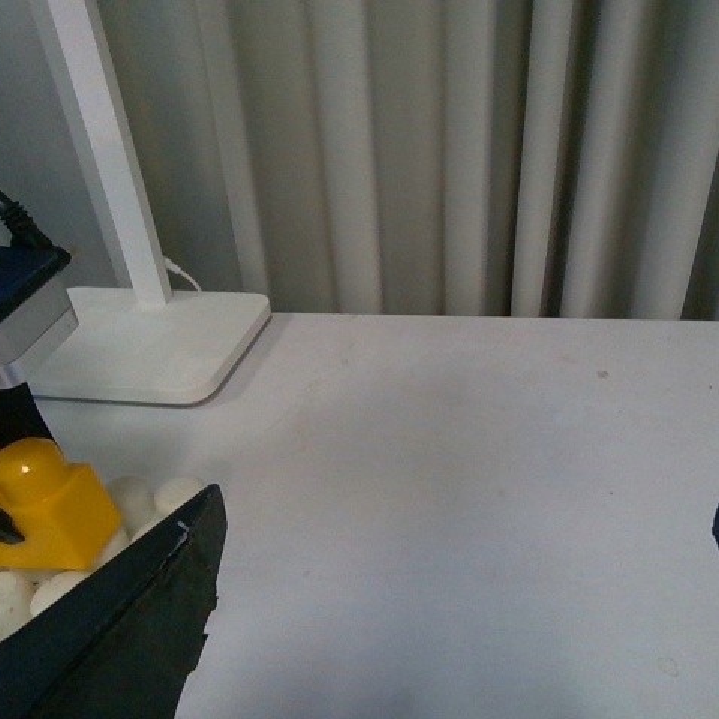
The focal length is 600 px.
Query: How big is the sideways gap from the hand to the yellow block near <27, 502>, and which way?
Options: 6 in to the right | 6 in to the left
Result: 6 in to the left
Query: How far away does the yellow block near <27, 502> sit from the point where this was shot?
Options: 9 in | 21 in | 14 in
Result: 9 in
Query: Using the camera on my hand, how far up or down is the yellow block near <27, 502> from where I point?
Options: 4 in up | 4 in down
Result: 4 in down
